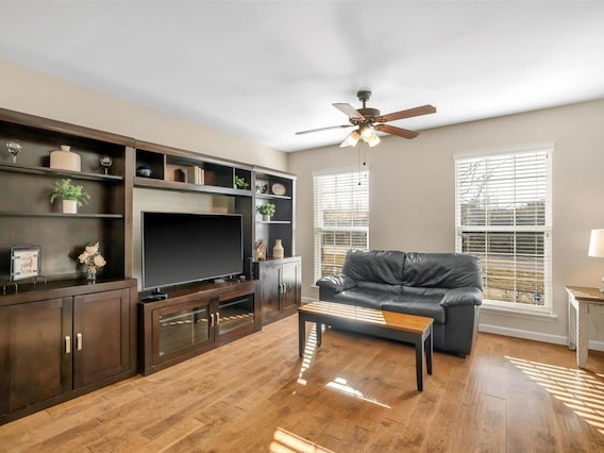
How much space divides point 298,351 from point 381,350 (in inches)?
35.8

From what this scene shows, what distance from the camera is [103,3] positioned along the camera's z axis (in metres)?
1.90

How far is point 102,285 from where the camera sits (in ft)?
8.59

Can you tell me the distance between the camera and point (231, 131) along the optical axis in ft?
14.6

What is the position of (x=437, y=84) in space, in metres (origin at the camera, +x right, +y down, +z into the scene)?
(1.28, -1.34, 3.06)

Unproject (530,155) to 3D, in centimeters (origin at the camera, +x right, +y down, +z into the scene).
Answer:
(271, -84, 388)

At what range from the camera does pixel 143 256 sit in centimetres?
302

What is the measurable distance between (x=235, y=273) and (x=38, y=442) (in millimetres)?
2350

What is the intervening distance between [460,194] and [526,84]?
1521 mm

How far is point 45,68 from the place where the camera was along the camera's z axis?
8.63ft

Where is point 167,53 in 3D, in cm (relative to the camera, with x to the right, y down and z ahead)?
(-105, -135, 245)

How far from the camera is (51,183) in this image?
2703 millimetres

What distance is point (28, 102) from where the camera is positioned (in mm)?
2620

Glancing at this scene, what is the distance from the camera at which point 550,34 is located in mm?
2281

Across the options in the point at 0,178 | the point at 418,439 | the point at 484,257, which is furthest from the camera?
the point at 484,257

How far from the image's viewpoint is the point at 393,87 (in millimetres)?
3101

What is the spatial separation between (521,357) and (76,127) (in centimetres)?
471

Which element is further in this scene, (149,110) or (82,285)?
(149,110)

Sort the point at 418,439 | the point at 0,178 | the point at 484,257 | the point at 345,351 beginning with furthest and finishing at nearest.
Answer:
1. the point at 484,257
2. the point at 345,351
3. the point at 0,178
4. the point at 418,439

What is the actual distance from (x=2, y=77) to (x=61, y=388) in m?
2.51

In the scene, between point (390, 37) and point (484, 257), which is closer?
point (390, 37)

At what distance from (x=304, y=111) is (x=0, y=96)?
2749 mm
